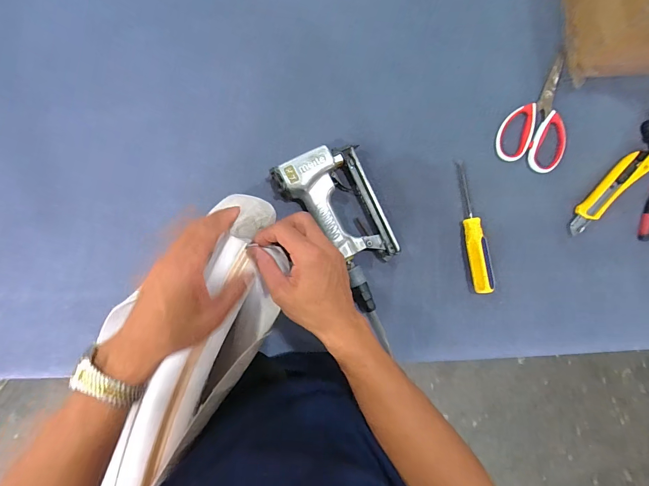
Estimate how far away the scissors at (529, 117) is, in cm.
54.2
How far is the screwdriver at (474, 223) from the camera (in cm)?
53.1
